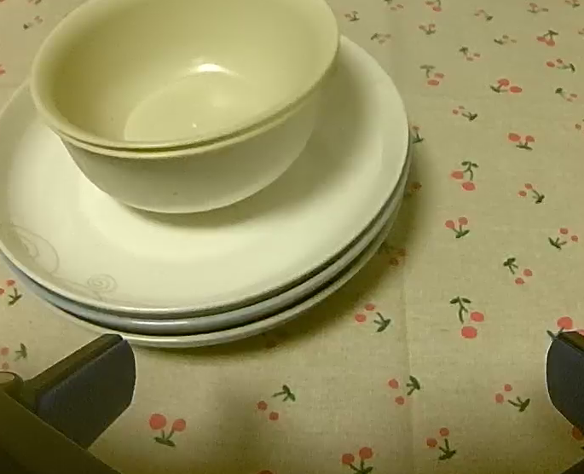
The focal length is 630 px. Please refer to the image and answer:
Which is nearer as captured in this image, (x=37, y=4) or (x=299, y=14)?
(x=299, y=14)

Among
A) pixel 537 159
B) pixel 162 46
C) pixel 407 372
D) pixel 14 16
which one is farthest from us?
pixel 14 16

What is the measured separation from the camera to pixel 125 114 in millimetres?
259

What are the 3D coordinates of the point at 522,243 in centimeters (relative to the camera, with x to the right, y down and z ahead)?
(9.9, 0.4, 26.4)

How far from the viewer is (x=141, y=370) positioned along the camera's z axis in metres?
0.232

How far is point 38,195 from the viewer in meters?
0.251

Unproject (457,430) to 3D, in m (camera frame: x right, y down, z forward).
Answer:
(0.057, 0.069, 0.213)

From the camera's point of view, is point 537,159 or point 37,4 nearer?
point 537,159

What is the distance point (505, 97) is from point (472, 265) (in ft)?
0.381

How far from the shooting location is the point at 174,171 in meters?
0.204

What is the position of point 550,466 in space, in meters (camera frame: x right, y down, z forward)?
(0.089, 0.083, 0.201)

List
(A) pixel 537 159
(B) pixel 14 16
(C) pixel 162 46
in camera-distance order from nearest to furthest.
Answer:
(C) pixel 162 46
(A) pixel 537 159
(B) pixel 14 16

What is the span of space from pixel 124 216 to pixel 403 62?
184 millimetres

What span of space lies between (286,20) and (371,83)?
45mm

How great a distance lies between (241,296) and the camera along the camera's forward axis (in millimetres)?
204

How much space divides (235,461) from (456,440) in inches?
3.02

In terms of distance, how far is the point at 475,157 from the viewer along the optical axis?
0.297 m

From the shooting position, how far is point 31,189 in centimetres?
25.1

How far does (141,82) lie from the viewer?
0.264 metres

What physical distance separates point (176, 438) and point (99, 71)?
0.148 metres

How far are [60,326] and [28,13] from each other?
251mm

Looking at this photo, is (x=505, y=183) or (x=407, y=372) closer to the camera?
(x=407, y=372)

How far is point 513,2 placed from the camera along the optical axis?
39.0 centimetres
